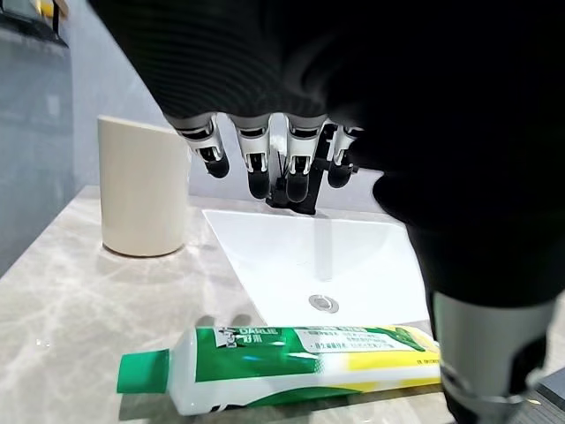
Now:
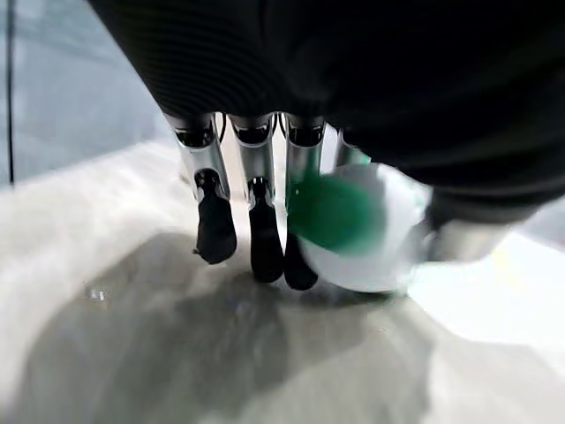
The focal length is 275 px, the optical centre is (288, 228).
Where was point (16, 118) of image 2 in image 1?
out of view
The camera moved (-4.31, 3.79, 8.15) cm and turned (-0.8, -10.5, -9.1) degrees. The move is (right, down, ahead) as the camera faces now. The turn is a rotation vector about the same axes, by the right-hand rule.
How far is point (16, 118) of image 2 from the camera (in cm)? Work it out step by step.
Same point in image 1: out of view, so can't triangulate
Depth ≈ 36.6 cm
